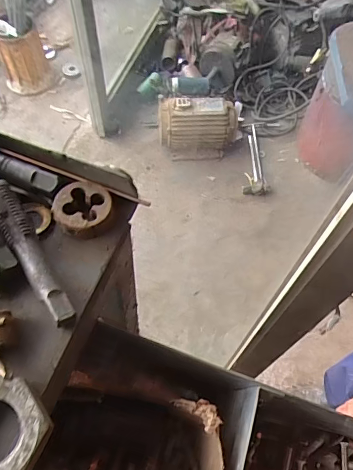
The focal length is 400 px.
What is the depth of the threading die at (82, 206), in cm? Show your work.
Edges: (51, 210), (114, 210)
Real size ~ 3.2 cm
Size in the image = 114 - 51 = 63 px
Distance = focal length * real size / size in the image = 400 * 3.2 / 63 = 20.3 cm
